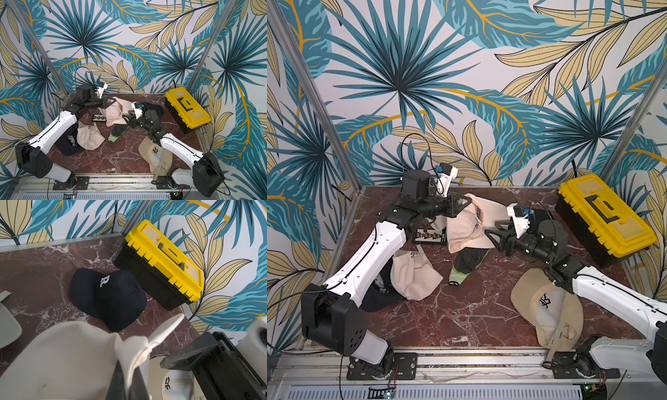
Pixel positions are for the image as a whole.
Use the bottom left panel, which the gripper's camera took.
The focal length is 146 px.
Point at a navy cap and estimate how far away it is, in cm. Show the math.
Location: (110, 296)
Edges: (76, 271), (139, 314)
Apparent span = sqrt((139 - 76)^2 + (314 - 271)^2) = 76 px
True span: about 24.2 cm
Depth = focal length * true span / apparent span = 146 * 24.2 / 76 = 46.5 cm
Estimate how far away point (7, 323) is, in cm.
30.2
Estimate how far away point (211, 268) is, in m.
0.64
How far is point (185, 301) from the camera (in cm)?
57.5
